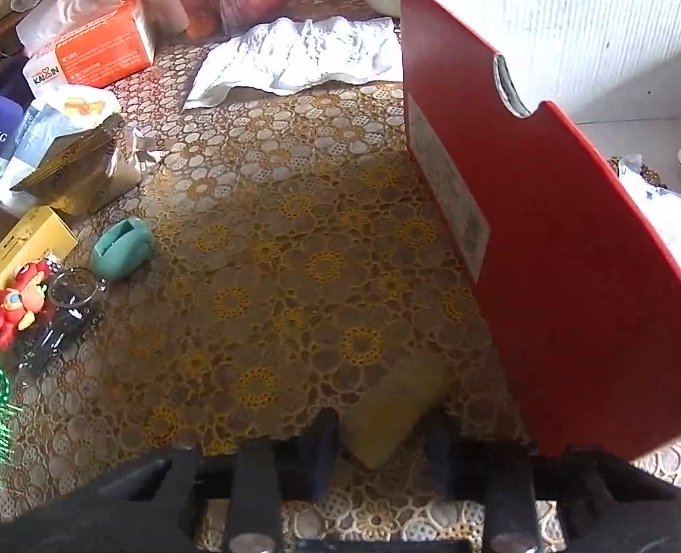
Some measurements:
larger camera distance the plastic bag @ column 668, row 212 or the surface at column 553, row 159 = The plastic bag @ column 668, row 212.
camera distance difference the teal holder @ column 123, row 248 vs the surface at column 89, row 462 = 0.045 meters.
distance from camera to the yellow block @ column 394, row 415 = 0.156 meters.
camera range to the surface at column 244, row 115 = 0.302 meters.
which farther the surface at column 385, row 30 or the surface at column 649, row 136 = The surface at column 385, row 30.
which farther the surface at column 301, row 161 or the surface at column 506, row 281 = The surface at column 301, row 161.
